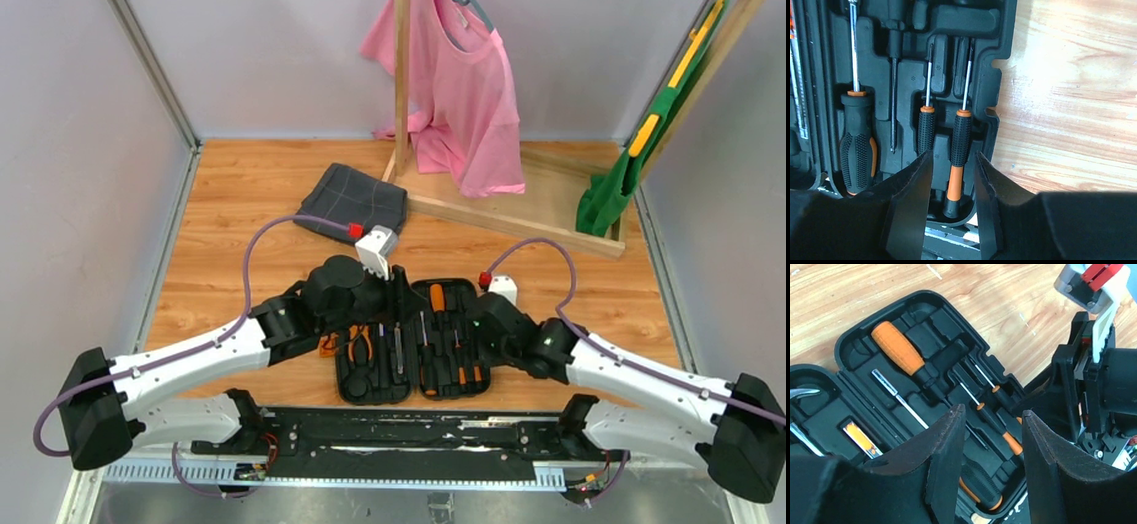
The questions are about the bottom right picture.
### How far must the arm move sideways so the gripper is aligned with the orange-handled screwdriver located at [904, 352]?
9.7cm left

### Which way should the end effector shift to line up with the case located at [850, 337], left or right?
left

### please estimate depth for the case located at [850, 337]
about 27.9cm

